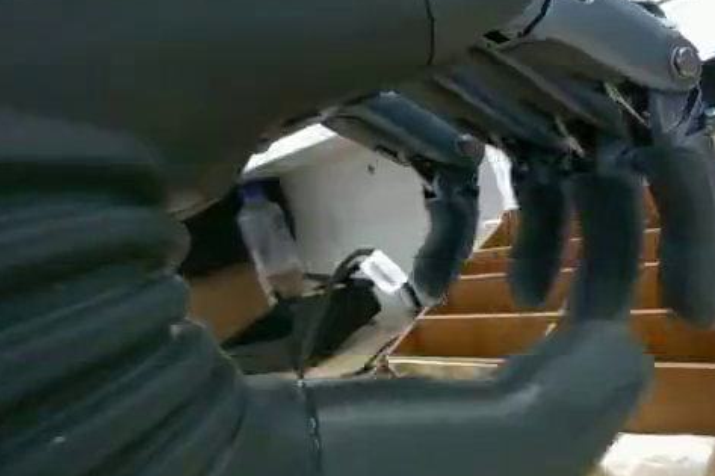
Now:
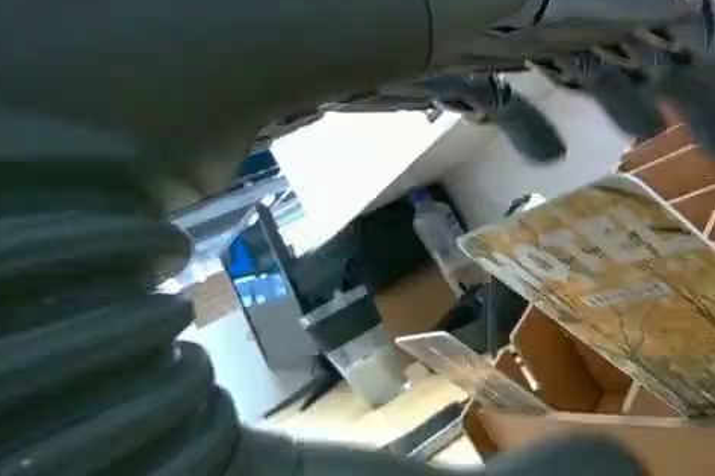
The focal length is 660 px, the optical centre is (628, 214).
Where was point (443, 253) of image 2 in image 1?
[264, 255]
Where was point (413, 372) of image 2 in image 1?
hidden
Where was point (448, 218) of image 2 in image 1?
[276, 221]
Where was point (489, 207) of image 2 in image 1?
[324, 218]
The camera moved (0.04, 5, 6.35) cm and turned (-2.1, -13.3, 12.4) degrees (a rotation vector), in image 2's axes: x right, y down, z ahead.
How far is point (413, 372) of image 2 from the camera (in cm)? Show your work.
Same point in image 1: hidden, so can't triangulate
Depth by eye ≈ 83.9 cm
